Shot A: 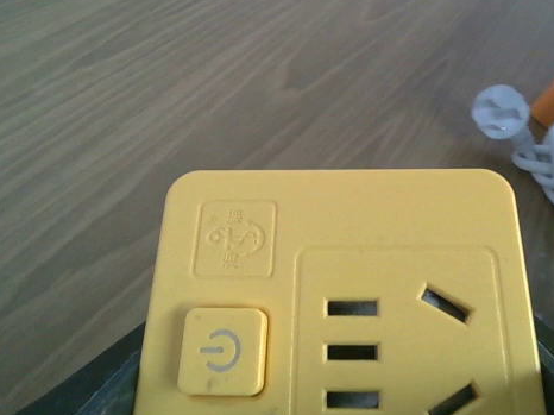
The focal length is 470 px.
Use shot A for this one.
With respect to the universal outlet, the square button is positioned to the left in the frame.
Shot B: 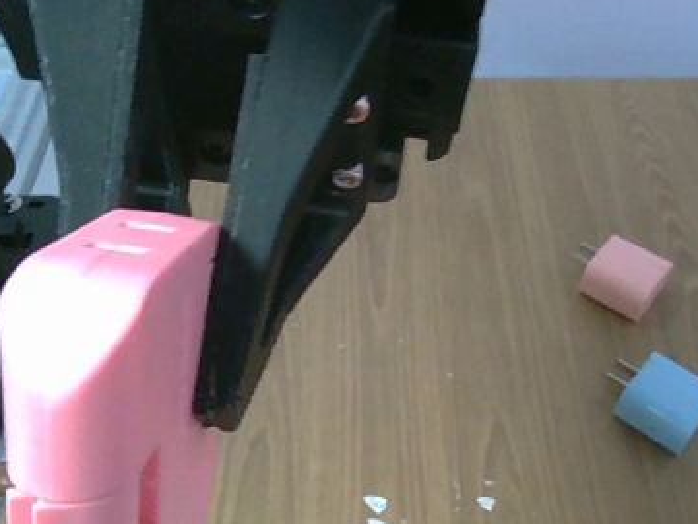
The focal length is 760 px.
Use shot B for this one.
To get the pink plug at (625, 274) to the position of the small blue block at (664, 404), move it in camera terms 0.3 cm to the right, 7.5 cm down and 5.6 cm back.
